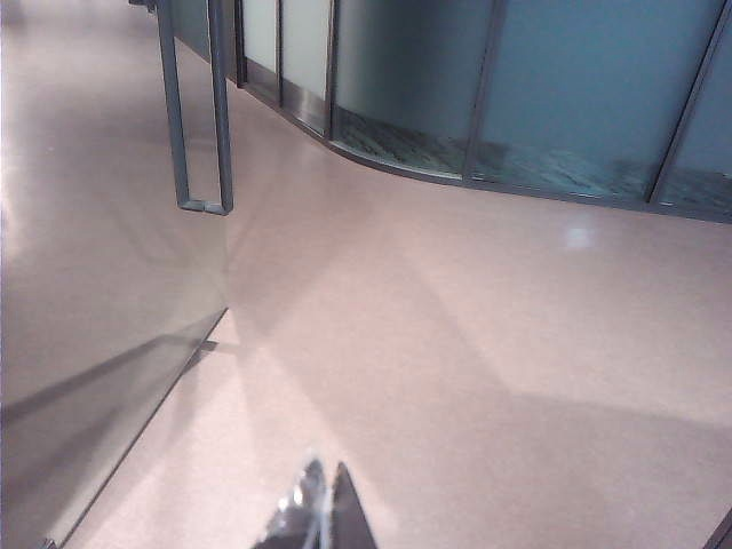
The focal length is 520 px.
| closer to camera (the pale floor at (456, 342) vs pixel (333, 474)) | Pixel (333, 474). |
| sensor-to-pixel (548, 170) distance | 2.76 m. |
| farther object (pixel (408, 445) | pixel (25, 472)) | Pixel (408, 445). |
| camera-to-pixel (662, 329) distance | 1.79 m. |
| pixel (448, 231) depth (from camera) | 2.31 m. |
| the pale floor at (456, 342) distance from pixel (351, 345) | 0.33 m. |
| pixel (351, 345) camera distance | 1.55 m. |
